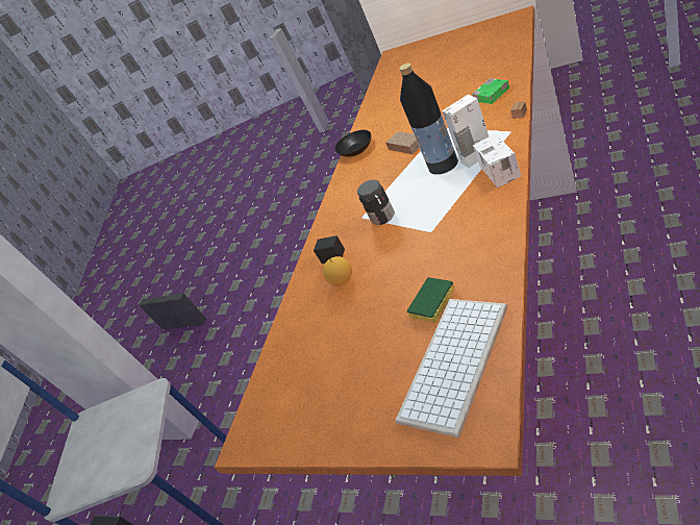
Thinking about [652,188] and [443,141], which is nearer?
[443,141]

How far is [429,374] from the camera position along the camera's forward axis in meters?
1.119

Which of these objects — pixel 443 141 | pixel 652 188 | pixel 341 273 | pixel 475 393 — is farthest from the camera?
pixel 652 188

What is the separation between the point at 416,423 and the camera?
105.8 cm

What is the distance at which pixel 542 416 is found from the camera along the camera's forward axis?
1973mm

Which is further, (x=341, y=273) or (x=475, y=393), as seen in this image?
(x=341, y=273)

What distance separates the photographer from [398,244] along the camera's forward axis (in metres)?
1.472

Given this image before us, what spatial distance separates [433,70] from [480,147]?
72.8 centimetres

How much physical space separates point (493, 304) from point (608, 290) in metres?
1.267

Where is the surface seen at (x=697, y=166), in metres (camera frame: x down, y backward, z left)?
(-0.426, -2.482, -1.534)

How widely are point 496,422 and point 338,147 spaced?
1165 mm

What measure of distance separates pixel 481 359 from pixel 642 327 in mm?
1247

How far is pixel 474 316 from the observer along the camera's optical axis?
117.5 centimetres

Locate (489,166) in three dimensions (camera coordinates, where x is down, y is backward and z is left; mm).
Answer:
(-241, -1435, -347)

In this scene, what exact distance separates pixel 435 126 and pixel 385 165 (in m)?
0.282

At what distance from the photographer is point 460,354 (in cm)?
112.1

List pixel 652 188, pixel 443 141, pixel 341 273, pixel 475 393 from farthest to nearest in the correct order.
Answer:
pixel 652 188, pixel 443 141, pixel 341 273, pixel 475 393

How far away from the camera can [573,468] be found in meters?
1.804

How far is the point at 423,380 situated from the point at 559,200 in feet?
6.139

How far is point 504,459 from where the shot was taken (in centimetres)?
95.1

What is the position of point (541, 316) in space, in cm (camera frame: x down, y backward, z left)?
(21.3, -227.3, -76.0)

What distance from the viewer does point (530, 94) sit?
1718mm
